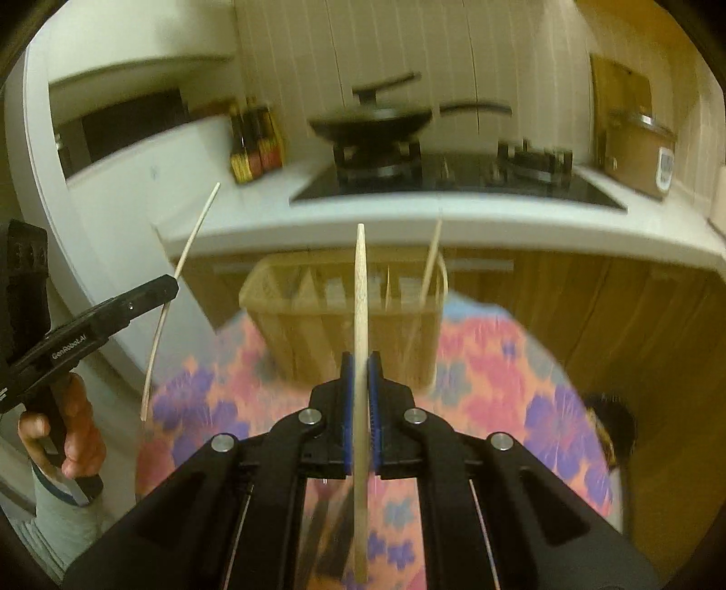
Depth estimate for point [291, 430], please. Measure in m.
0.072
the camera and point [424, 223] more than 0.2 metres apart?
Yes
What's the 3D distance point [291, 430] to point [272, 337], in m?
0.214
